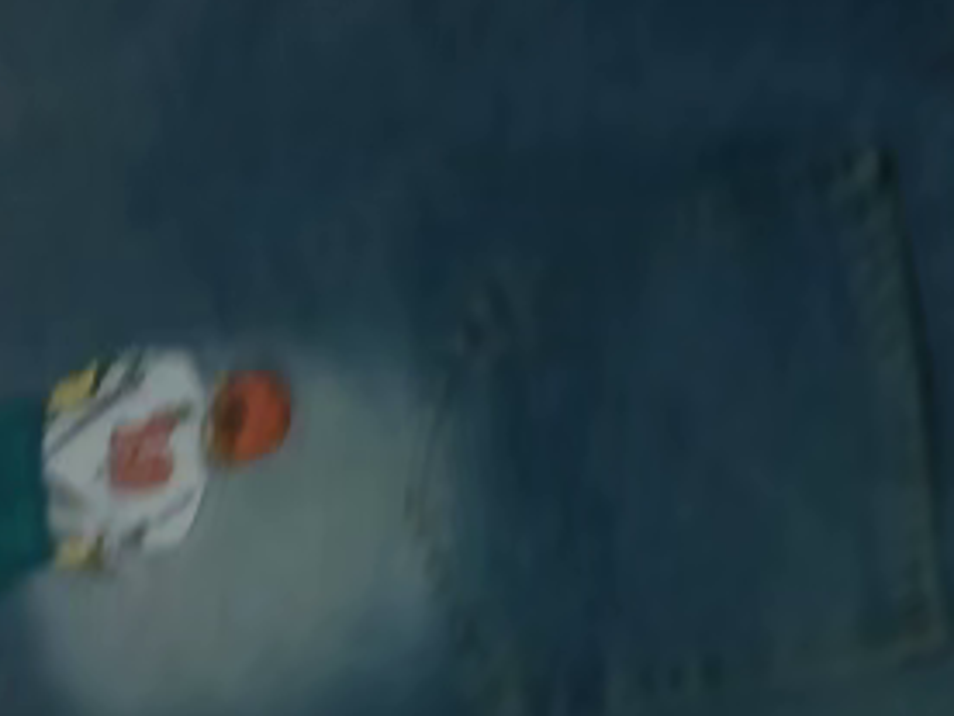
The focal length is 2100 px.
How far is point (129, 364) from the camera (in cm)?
55.6
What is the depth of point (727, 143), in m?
0.46
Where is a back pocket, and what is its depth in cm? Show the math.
Position in the image: (672, 485)
Edge pixels: (642, 186), (691, 699)
Size in pixels = sqrt((691 - 642)^2 + (699 - 186)^2) = 515 px
Real size ≈ 11.8 cm
Distance = focal length * real size / size in pixels = 2100 * 11.8 / 515 = 48.1 cm
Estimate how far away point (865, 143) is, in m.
0.44
